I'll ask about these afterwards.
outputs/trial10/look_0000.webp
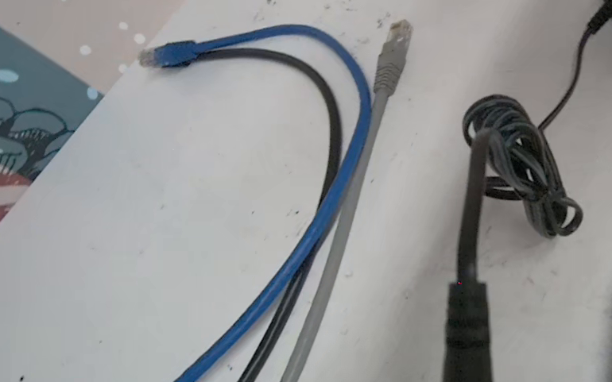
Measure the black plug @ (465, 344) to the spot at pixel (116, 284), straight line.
31.2 cm.
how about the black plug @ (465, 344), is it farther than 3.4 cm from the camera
Yes.
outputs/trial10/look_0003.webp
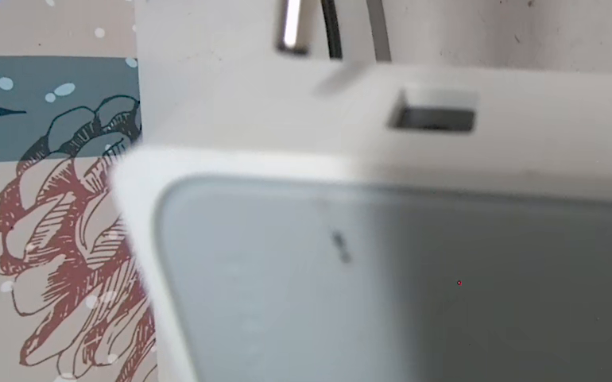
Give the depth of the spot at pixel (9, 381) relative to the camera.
55.8 cm.
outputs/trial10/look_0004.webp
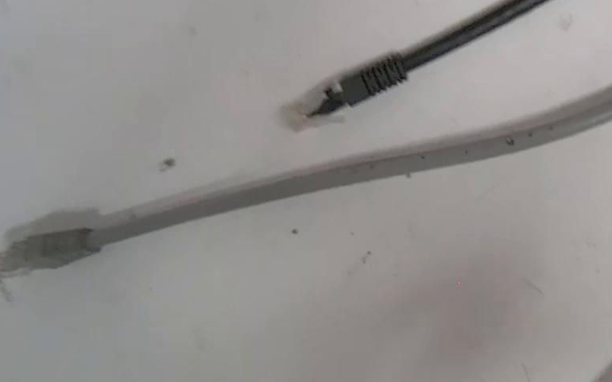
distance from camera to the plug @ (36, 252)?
24.0 cm.
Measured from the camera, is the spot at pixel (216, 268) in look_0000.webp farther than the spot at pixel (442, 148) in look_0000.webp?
Yes.
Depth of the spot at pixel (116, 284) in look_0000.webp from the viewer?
36.3 cm.
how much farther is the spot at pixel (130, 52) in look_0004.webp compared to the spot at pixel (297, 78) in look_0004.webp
3.6 cm.
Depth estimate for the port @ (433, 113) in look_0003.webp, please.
5.6 cm.
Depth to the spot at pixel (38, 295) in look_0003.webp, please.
56.5 cm.
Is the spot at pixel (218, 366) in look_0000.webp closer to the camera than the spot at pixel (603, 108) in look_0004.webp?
No.
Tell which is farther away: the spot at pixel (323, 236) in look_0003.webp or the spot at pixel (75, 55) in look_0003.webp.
The spot at pixel (75, 55) in look_0003.webp.
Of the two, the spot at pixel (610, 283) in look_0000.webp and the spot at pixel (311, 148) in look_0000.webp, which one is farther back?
The spot at pixel (311, 148) in look_0000.webp.
